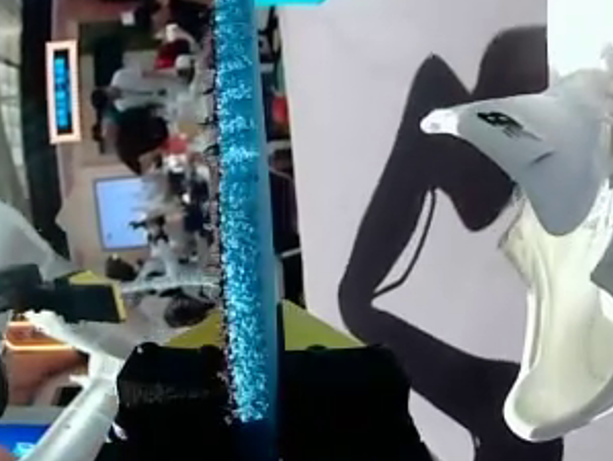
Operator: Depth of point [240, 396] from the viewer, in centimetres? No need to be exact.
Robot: 7
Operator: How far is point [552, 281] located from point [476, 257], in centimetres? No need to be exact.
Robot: 17
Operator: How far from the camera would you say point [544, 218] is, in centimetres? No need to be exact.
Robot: 13
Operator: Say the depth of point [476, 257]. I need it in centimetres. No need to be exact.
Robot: 40
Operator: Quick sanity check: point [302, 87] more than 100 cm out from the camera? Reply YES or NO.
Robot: NO
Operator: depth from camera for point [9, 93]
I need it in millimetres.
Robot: 4767
